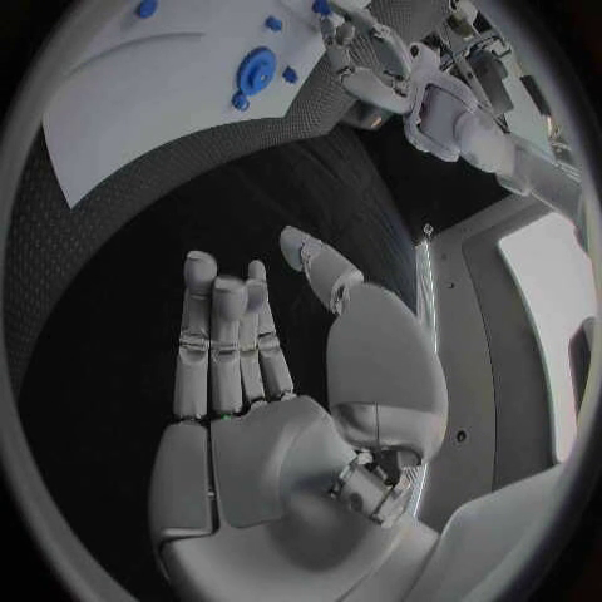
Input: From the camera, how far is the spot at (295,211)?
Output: 37 in.
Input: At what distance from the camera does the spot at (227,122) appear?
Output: 7 in.
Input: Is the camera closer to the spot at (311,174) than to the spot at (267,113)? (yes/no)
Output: No.
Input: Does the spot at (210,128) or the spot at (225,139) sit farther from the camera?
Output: The spot at (225,139).
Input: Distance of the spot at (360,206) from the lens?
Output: 58 in.
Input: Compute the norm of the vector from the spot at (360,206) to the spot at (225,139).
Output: 61 in.
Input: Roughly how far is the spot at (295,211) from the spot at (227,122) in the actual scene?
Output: 30 in.
